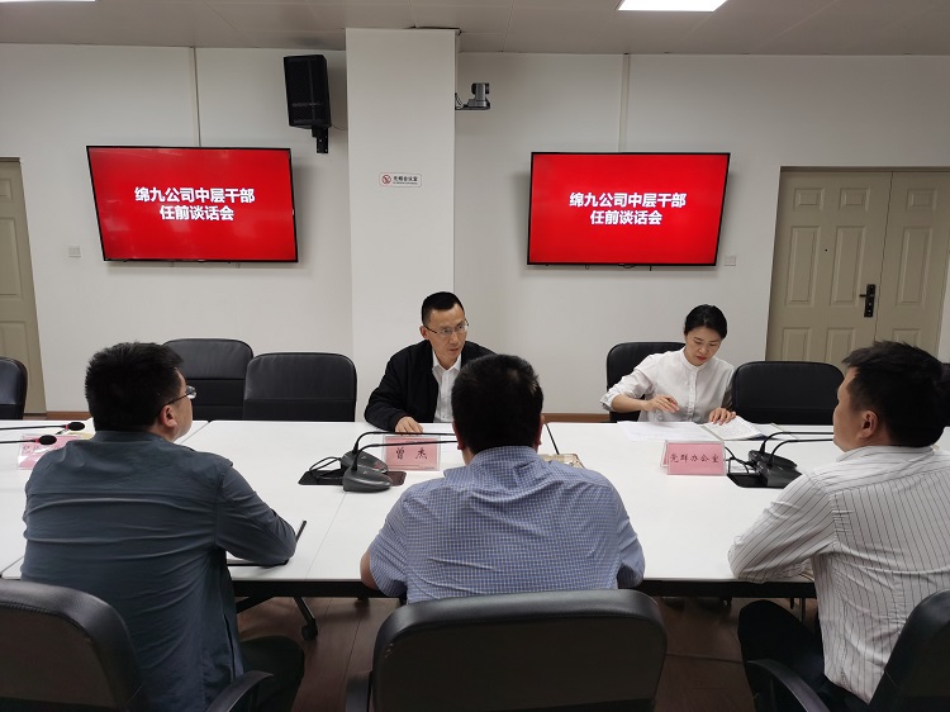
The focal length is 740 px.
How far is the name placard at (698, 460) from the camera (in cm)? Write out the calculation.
Opposite edges: (663, 458), (724, 458)
Real size: about 20.7 cm
Apparent size = 724 - 663 = 61 px
Distance from the camera = focal length * real size / apparent size = 740 * 20.7 / 61 = 251.1 cm
